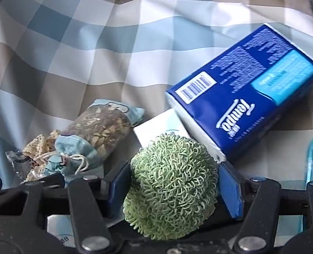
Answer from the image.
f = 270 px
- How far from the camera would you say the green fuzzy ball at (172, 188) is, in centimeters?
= 12.2
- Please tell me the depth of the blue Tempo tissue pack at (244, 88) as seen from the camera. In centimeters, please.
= 26.1
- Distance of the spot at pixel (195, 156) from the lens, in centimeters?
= 12.8
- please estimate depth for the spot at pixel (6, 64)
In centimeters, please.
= 31.7
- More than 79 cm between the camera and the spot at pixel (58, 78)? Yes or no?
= no
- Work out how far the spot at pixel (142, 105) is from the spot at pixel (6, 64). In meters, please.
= 0.197
